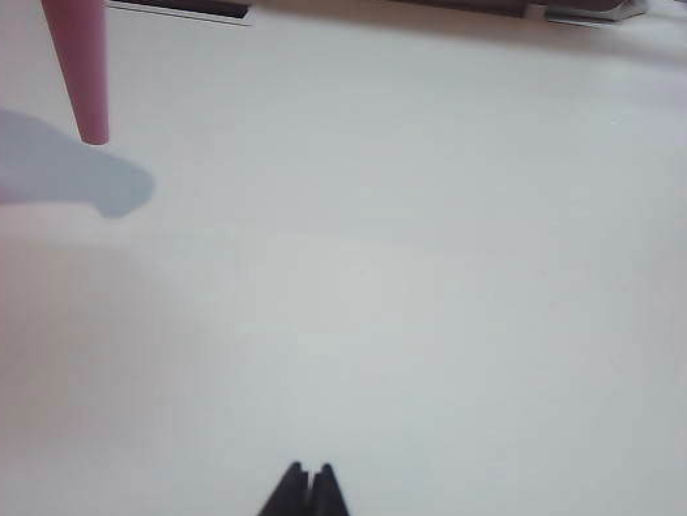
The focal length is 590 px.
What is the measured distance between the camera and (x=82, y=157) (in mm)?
381

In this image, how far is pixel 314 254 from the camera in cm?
32.6

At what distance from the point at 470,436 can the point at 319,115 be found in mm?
295

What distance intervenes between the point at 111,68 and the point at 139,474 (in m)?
0.37

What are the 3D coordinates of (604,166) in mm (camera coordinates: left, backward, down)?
(-195, -439, -68)

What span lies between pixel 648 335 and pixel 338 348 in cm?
16.0

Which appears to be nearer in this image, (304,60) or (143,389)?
(143,389)

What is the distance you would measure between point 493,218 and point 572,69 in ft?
1.02

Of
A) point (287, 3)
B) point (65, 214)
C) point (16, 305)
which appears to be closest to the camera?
point (16, 305)

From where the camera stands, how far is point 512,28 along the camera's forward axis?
0.69 meters

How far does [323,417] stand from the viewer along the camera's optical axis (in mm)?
243

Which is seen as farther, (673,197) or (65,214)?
(673,197)

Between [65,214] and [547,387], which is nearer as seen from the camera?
[547,387]

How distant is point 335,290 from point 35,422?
0.463 feet

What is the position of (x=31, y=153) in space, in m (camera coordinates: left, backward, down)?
(0.193, -0.379, -0.065)

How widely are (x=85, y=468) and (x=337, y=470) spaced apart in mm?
90

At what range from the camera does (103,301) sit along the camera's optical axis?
0.932ft

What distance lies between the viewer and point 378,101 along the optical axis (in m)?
0.49

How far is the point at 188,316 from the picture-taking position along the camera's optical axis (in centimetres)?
28.1

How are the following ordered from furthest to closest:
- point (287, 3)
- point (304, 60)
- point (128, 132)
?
point (287, 3), point (304, 60), point (128, 132)

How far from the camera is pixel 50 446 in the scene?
224mm

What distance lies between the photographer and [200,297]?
0.958 ft

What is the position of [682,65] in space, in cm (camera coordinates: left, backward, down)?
(-37.1, -64.0, -21.0)
